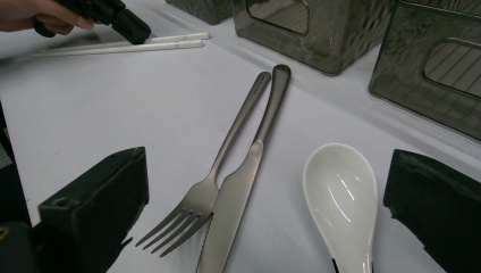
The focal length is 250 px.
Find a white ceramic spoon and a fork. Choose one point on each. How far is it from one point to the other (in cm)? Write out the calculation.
White ceramic spoon: at (339, 178), depth ≈ 14.7 cm
Fork: at (191, 213), depth ≈ 15.8 cm
Gap across the image ≈ 9.4 cm
Depth gap = 15.8 − 14.7 = 1.1 cm
Straight-line distance = √(gap across the image² + depth gap²) = √(9.4² + 1.1²) = 9.5 cm
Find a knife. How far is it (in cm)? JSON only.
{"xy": [230, 201], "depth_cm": 16.0}
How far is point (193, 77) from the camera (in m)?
0.26
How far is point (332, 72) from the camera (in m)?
0.23
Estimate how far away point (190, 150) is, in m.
0.20
